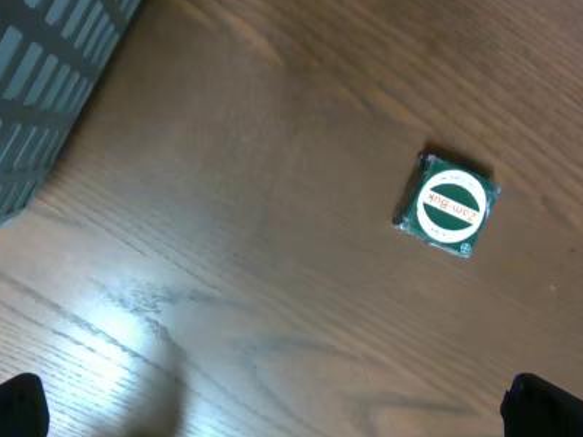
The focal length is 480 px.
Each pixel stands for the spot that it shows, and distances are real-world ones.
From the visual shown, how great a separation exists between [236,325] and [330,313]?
78 millimetres

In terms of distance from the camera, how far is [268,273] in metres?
0.383

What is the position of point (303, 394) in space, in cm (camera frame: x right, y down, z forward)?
(1.0, 14.9, 39.5)

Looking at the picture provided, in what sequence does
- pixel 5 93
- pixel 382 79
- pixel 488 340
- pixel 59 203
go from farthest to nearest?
1. pixel 488 340
2. pixel 382 79
3. pixel 59 203
4. pixel 5 93

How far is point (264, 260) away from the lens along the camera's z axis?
0.381 m

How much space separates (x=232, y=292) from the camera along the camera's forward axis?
380mm

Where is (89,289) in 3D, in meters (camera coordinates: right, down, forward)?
(-0.160, 0.056, 0.365)

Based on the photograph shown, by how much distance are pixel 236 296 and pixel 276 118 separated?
0.475 feet

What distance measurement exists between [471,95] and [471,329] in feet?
0.646

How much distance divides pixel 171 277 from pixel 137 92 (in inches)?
5.71

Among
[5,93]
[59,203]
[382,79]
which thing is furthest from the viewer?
[382,79]

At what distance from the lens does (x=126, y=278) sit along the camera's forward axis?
36.8 cm

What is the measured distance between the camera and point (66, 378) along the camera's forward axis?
0.368 metres

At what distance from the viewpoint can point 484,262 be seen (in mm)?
407

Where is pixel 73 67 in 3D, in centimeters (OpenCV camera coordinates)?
(-12.4, -8.6, 26.6)

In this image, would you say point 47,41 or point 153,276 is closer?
point 47,41

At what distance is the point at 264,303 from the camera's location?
0.384 m

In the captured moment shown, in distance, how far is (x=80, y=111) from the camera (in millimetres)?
353

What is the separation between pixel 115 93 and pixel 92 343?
196 mm

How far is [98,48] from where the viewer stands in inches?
11.40

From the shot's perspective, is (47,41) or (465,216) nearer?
(47,41)

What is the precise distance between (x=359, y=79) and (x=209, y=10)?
0.415ft

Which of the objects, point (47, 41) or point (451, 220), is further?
point (451, 220)
